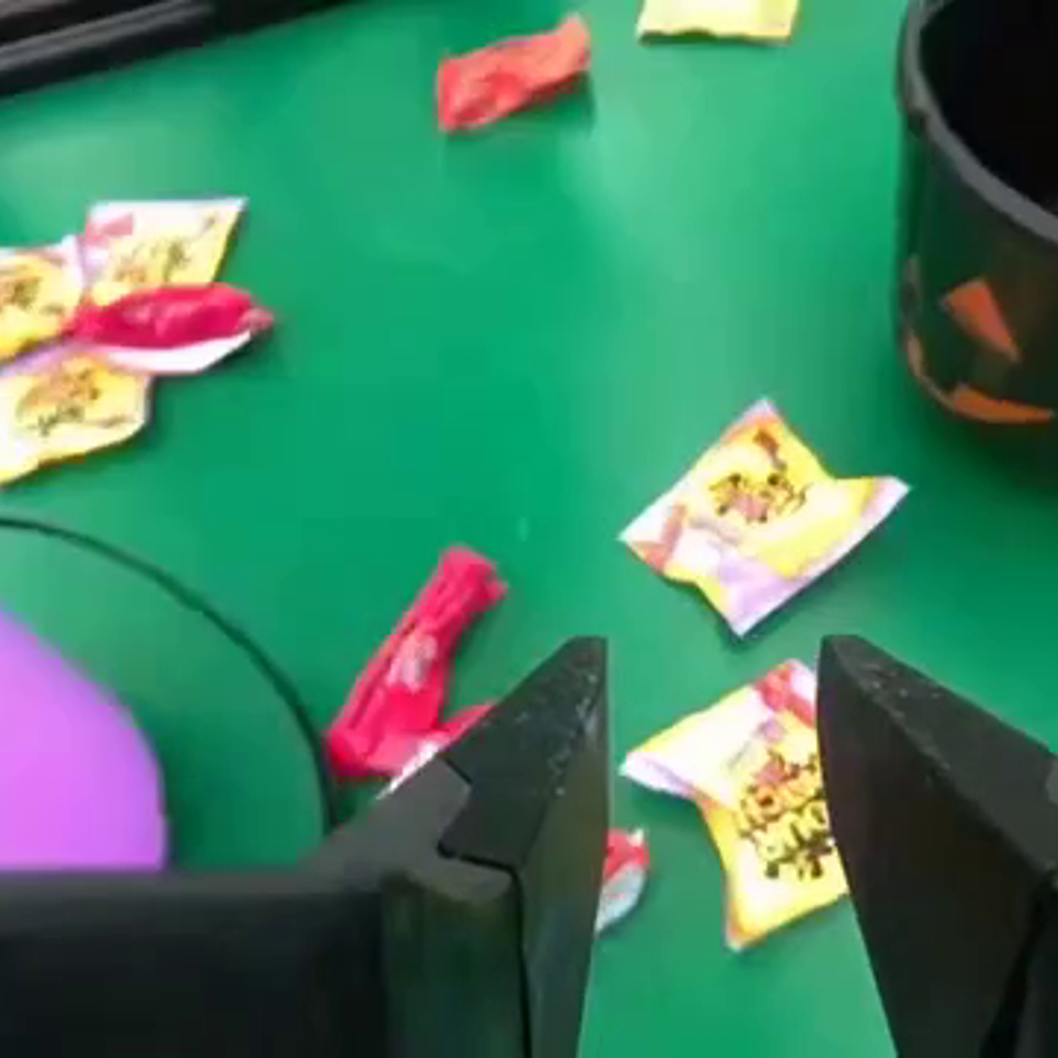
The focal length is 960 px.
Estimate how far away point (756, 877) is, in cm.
27.7
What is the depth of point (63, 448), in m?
0.404
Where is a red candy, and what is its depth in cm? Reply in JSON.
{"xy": [166, 318], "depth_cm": 41.6}
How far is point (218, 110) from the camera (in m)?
0.517
